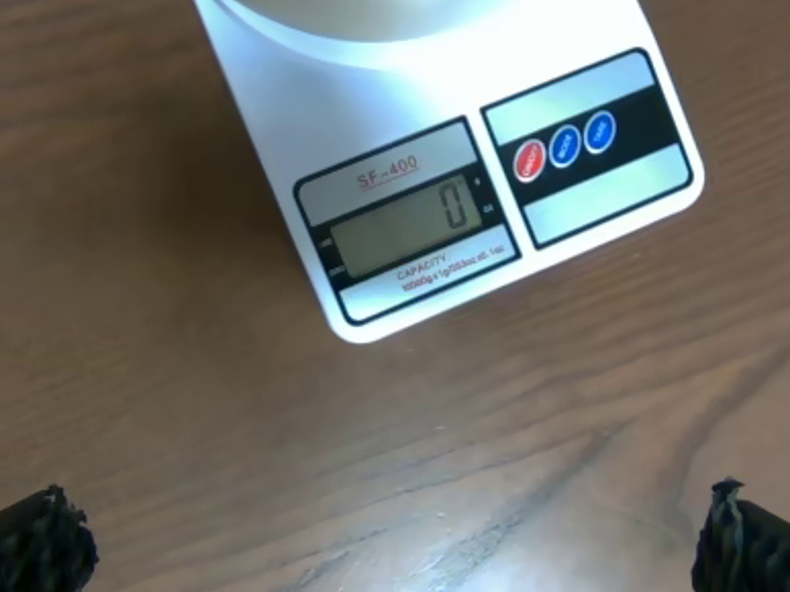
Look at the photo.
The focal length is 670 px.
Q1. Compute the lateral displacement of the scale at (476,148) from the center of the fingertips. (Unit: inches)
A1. Maybe 1.1 in to the right.

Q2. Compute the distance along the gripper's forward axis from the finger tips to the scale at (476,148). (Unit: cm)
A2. Something like 16.7 cm.

